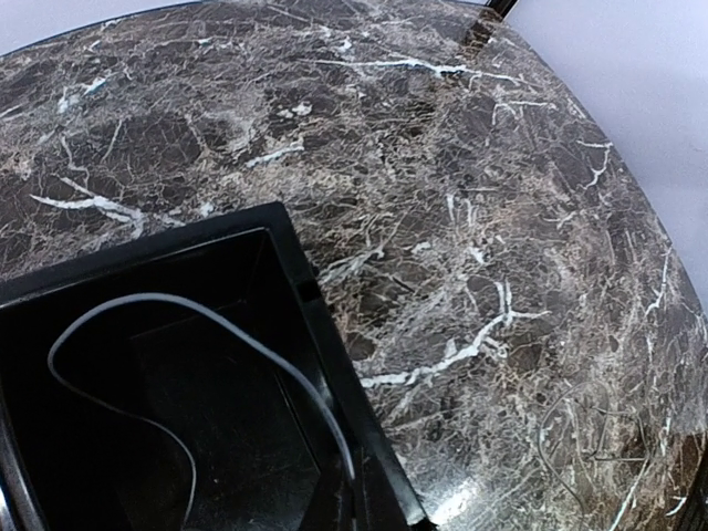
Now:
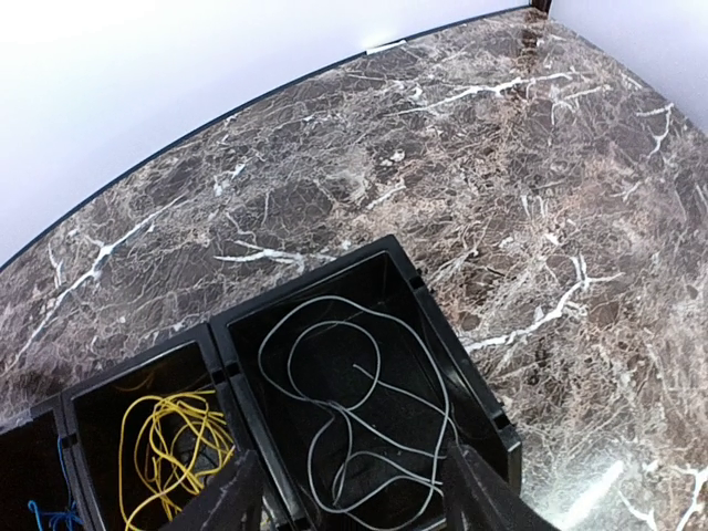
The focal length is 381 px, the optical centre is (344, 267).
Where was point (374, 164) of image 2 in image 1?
[269, 111]
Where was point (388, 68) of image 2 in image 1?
[318, 12]
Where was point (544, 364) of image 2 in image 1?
[451, 415]
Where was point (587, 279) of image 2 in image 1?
[511, 312]
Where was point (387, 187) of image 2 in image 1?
[279, 144]
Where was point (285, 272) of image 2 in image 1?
[115, 234]
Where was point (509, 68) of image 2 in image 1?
[455, 53]
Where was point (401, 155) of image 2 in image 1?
[306, 109]
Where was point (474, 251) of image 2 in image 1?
[378, 252]
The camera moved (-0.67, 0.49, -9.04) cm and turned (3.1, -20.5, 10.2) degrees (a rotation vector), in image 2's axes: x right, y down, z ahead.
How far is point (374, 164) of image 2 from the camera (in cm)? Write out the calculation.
In image 1: (269, 111)
Lens distortion: too large to triangulate
Estimated depth ~ 35.1 cm
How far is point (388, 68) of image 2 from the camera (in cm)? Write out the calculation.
In image 1: (318, 12)
Lens distortion: too large to triangulate
Estimated depth ~ 42.3 cm
